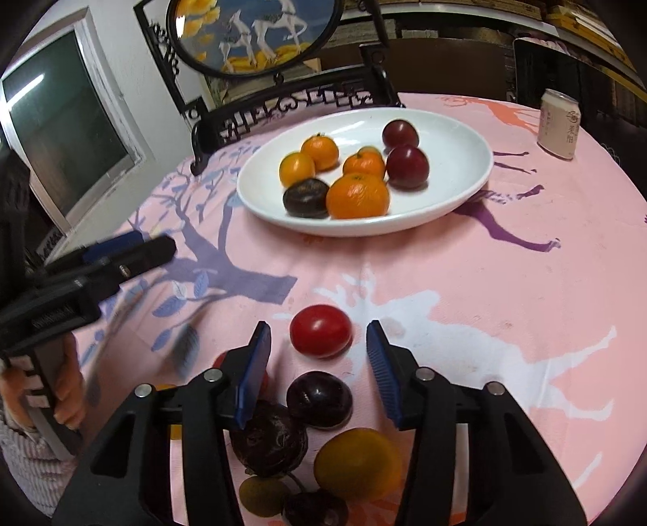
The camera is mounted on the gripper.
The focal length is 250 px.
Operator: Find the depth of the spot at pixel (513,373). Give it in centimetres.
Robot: Around 9.4 cm.
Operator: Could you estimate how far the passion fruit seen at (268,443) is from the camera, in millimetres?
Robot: Around 91 mm.
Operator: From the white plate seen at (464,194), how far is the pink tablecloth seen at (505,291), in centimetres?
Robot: Around 6.7 cm.
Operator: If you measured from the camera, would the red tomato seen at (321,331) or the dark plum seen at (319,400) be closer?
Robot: The dark plum.
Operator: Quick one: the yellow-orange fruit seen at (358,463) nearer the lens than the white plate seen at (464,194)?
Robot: Yes.
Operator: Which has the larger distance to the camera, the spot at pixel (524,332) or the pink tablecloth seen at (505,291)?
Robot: The pink tablecloth seen at (505,291).
